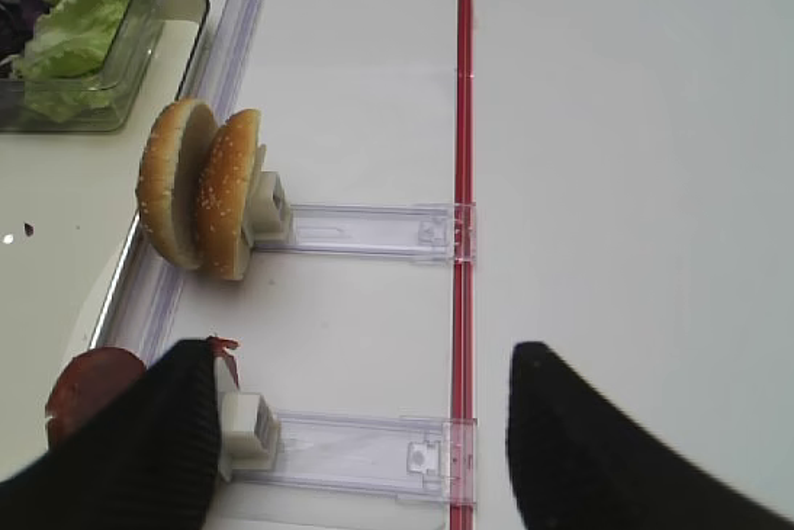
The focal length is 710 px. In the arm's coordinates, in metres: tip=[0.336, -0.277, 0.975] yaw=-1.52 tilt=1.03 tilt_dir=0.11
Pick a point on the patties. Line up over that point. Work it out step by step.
Patties: at (92, 389)
Spot straight below the gripper: below the image
Offset right in the image ~ -0.132 m
Offset up in the image ~ 0.075 m
Image right, in the arm's axes = (cos(yaw), sin(yaw)) = (cos(-1.52), sin(-1.52)) = (0.051, -0.999)
Image up, in the arm's axes = (-sin(yaw), cos(yaw)) = (0.999, 0.051)
Move = offset right * image right + offset up * image up = -0.132 * (0.051, -0.999) + 0.075 * (0.999, 0.051) = (0.068, 0.136) m
New position = tip + move = (0.336, -0.277) + (0.068, 0.136) = (0.404, -0.141) m
Distance to move = sqrt(0.068**2 + 0.136**2) = 0.152 m
Lined up before moving (within 0.02 m)? 0.152 >= 0.02, so no
